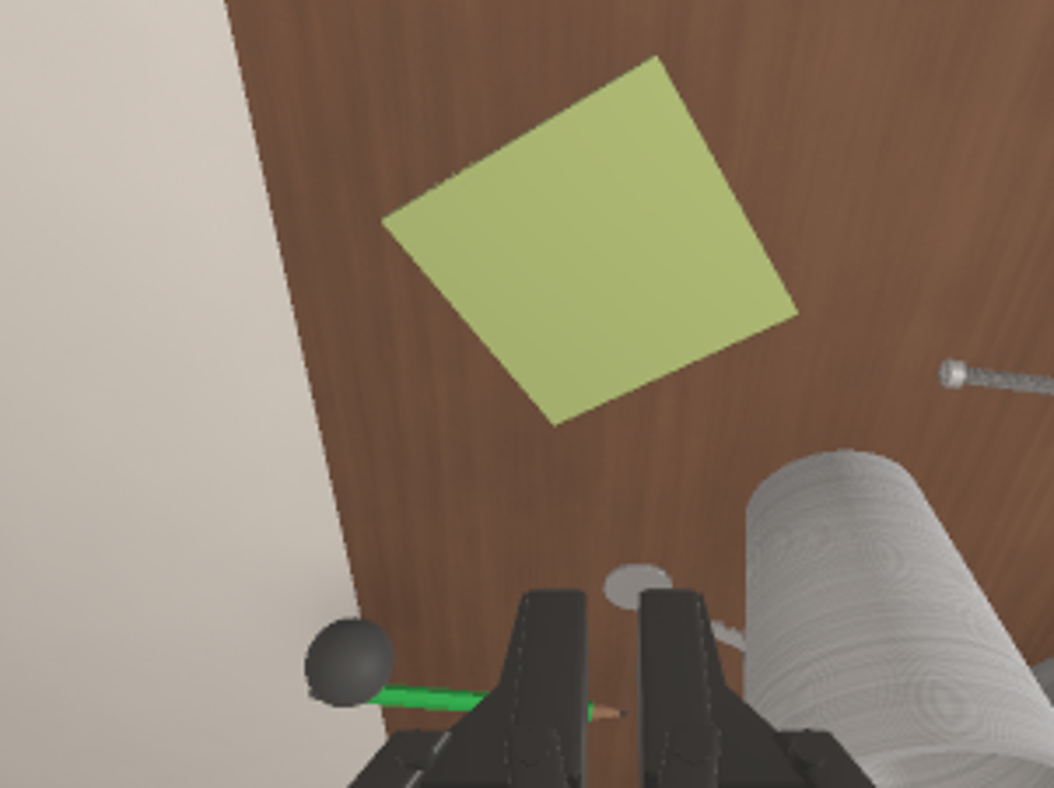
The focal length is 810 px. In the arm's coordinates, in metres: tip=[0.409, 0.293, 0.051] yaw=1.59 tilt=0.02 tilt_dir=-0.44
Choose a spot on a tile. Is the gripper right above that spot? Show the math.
Tile: at (597, 246)
Where the gripper would land: (615, 301)
Offset right in the image ≈ -0.005 m
Offset up in the image ≈ 0.016 m
Image right, in the arm's axes = (cos(yaw), sin(yaw)) = (cos(1.59), sin(1.59)) = (-0.019, 1.000)
Image up, in the arm's axes = (-sin(yaw), cos(yaw)) = (-1.000, -0.019)
Move = offset right × image right + offset up × image up = -0.005 × (-0.019, 1.000) + 0.016 × (-1.000, -0.019) = (-0.016, -0.005) m
Target = tip + move = (0.409, 0.293) + (-0.016, -0.005) = (0.393, 0.288) m
Length of the move = √((-0.016)² + (-0.005)²) = 0.017 m
Lined up (within 0.02 m)? 0.017 < 0.02, so yes
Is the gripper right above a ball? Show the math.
Ball: at (348, 663)
Where the gripper would land: (615, 301)
Offset right in the image ≈ -0.092 m
Offset up in the image ≈ -0.134 m
Image right, in the arm's axes = (cos(yaw), sin(yaw)) = (cos(1.59), sin(1.59)) = (-0.019, 1.000)
Image up, in the arm's axes = (-sin(yaw), cos(yaw)) = (-1.000, -0.019)
Move = offset right × image right + offset up × image up = -0.092 × (-0.019, 1.000) + (-0.134) × (-1.000, -0.019) = (0.136, -0.089) m
Target = tip + move = (0.409, 0.293) + (0.136, -0.089) = (0.545, 0.204) m
Length of the move = √(0.136² + (-0.089)²) = 0.163 m
Lined up (within 0.02 m)? 0.163 ≥ 0.02, so no
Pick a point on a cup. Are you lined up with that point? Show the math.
Cup: at (908, 674)
Where the gripper would land: (615, 301)
Offset right in the image ≈ 0.065 m
Offset up in the image ≈ -0.046 m
Image right, in the arm's axes = (cos(yaw), sin(yaw)) = (cos(1.59), sin(1.59)) = (-0.019, 1.000)
Image up, in the arm's axes = (-sin(yaw), cos(yaw)) = (-1.000, -0.019)
Move = offset right × image right + offset up × image up = 0.065 × (-0.019, 1.000) + (-0.046) × (-1.000, -0.019) = (0.045, 0.066) m
Target = tip + move = (0.409, 0.293) + (0.045, 0.066) = (0.454, 0.359) m
Length of the move = √(0.045² + 0.066²) = 0.080 m
Lined up (within 0.02 m)? 0.080 ≥ 0.02, so no
